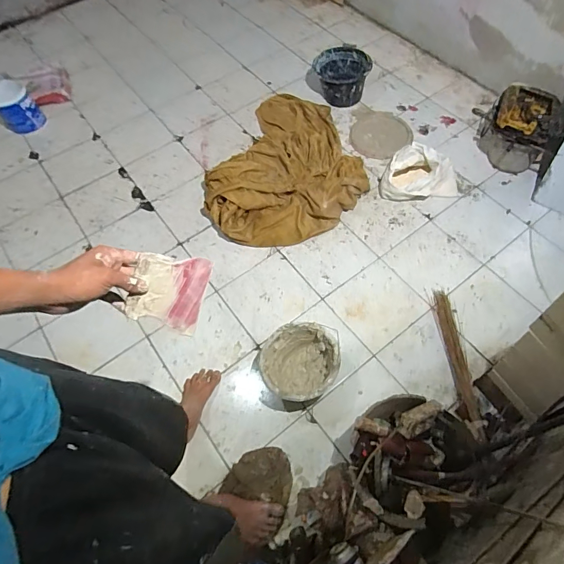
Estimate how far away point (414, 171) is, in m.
1.694
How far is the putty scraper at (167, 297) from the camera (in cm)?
60.8
